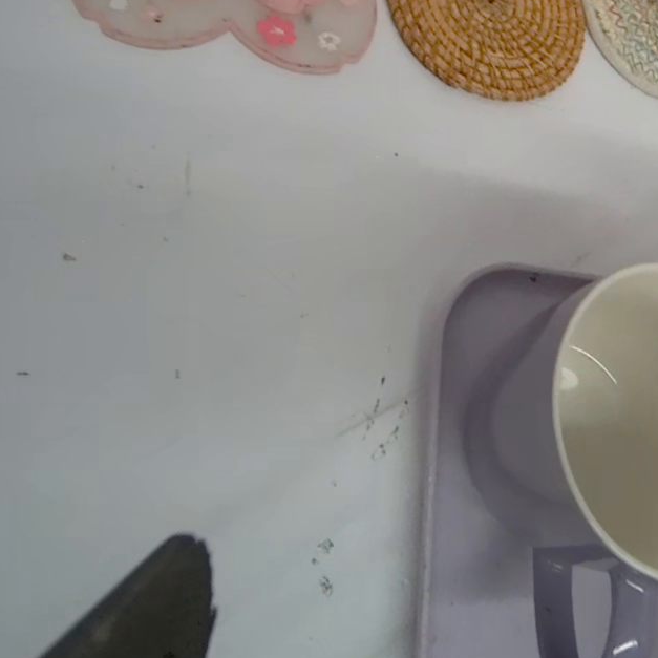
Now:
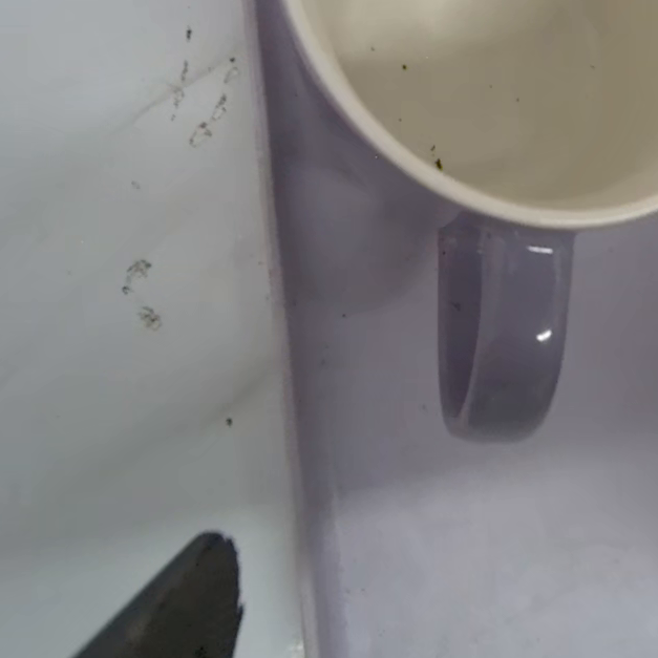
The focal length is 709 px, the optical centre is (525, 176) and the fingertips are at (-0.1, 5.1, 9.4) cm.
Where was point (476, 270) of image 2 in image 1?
[568, 587]
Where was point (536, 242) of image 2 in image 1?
[635, 582]
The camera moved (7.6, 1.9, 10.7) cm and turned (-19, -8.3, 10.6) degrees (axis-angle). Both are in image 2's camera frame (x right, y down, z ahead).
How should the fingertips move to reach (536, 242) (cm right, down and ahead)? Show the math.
Same point in image 1: (635, 582)
Lens distortion: small
With the camera's turn undone = (635, 582) rotated by (19, 8.3, -10.6) degrees = (772, 288)
Parallax in x = 772 − 536 = 236 px
Pixels from centre = 772 − 525 = 247 px
Depth = (focal length × move right − pixels from centre × move ahead) / parallax = (709 × 7.6 − 247 × 10.7) / 236 = (5388.4 − 2642.9) / 236 = 2745.5 / 236 = 11.6 cm
Right of the camera = (x − centre x) × depth / focal length = (536 − 525) × 11.6 / 709 = 0.2 cm
Down from the camera = (y − centre y) × depth / focal length = (242 − 176) × 11.6 / 709 = 1.1 cm
From the fingertips = (right, down, depth) − fingertips = (0.2, 1.1, 11.6) − (-0.1, 5.1, 9.4) = (0.3, -4.0, 2.2) cm
Is that point where the fingertips would close? no
